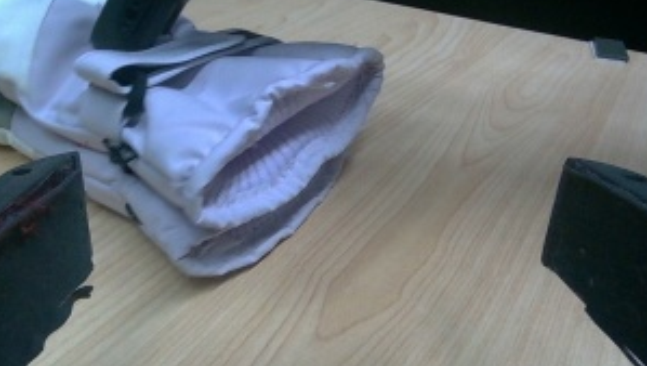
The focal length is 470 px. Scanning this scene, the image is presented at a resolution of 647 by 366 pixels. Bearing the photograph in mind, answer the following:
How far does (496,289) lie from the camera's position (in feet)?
0.585

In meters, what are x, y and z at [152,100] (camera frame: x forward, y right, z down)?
(0.162, -0.061, -0.029)

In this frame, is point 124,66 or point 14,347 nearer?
point 14,347

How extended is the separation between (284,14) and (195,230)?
0.336 m

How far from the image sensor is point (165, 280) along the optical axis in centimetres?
16.9

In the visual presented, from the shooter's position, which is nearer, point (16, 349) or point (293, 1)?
point (16, 349)

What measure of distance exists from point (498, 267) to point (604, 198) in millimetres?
110

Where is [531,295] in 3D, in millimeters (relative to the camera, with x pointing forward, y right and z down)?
(176, 72, 39)

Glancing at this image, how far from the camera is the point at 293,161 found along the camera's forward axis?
18.5cm

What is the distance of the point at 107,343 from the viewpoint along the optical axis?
0.481ft

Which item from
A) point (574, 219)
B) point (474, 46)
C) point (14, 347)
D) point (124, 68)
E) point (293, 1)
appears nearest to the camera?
point (14, 347)

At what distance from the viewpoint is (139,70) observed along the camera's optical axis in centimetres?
16.3

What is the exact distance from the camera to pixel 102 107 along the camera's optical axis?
0.536 ft

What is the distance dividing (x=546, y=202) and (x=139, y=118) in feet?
0.581

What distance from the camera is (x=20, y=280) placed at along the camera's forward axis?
0.209 feet

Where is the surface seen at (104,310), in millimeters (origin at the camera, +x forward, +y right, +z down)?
(156, -75, 44)

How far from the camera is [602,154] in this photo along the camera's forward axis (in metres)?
0.256

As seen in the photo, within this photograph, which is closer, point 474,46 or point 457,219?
point 457,219

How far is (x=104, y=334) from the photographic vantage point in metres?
0.149

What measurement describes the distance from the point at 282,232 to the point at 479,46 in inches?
10.66

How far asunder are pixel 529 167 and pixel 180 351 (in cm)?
18.6

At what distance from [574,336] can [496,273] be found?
0.102ft

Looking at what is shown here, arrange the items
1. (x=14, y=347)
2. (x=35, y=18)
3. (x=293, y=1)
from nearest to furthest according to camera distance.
(x=14, y=347) < (x=35, y=18) < (x=293, y=1)
